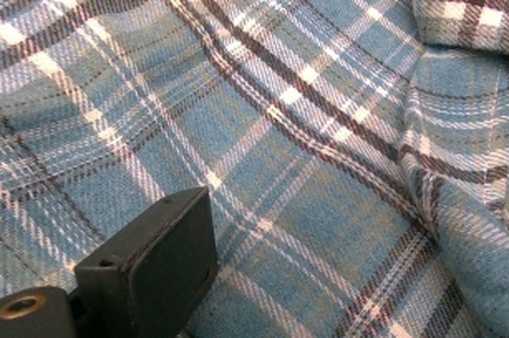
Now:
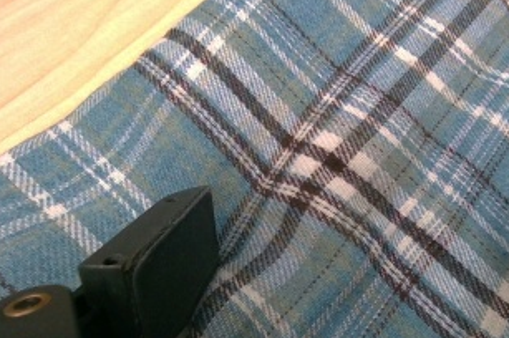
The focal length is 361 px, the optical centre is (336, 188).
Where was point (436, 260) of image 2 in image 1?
[273, 70]
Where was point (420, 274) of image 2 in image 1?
[259, 79]
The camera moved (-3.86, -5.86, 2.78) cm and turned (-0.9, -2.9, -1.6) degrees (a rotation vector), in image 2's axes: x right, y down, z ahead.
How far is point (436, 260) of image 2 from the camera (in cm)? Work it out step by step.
In image 1: (273, 70)
Lens distortion: small
With the camera's turn undone = (273, 70) rotated by (0.9, 2.9, 1.6) degrees = (295, 63)
Shift in y = 63 - 260 = -197 px
Pixels from centre = 63 - 188 = -125 px
Depth = (focal length * move down - pixels from centre * move ahead) / shift = (361 * (-5.86) - (-125) * 2.78) / (-197) = (-2115.46 - (-347.5)) / (-197) = -1767.96 / (-197) = 9.0 cm
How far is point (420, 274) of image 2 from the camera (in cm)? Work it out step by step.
In image 1: (259, 79)
Lens distortion: small
With the camera's turn undone = (259, 79) rotated by (0.9, 2.9, 1.6) degrees = (281, 72)
Shift in y = 72 - 274 = -202 px
Pixels from centre = 72 - 188 = -116 px
Depth = (focal length * move down - pixels from centre * move ahead) / shift = (361 * (-5.86) - (-116) * 2.78) / (-202) = (-2115.46 - (-322.48)) / (-202) = -1792.98 / (-202) = 8.9 cm
